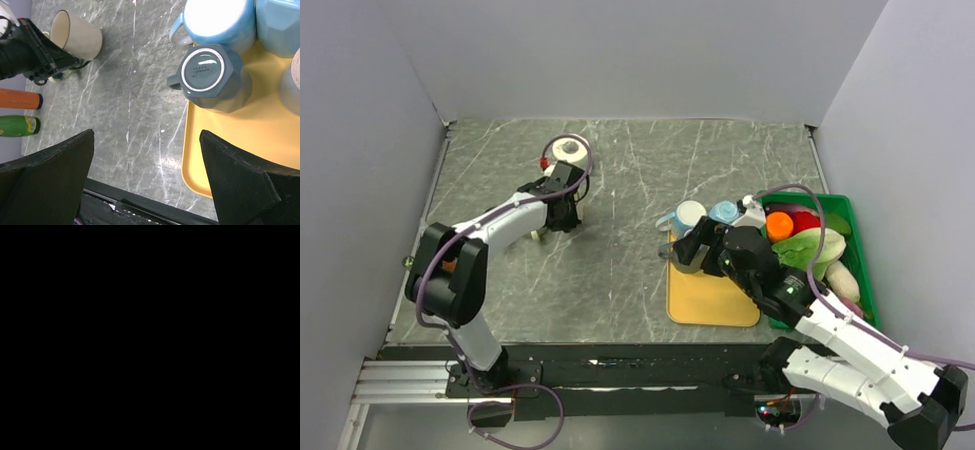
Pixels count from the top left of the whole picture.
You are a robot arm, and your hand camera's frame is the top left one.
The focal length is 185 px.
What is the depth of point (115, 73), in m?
0.426
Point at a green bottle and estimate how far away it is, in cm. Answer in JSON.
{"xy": [16, 125], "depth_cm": 54.2}
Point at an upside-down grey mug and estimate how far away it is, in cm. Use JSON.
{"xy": [208, 75], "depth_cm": 19.4}
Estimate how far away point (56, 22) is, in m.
0.408
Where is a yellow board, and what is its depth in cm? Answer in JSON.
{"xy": [243, 141], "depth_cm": 27.1}
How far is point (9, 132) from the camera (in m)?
0.531
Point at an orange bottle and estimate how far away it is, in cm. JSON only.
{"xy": [19, 99], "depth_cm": 54.0}
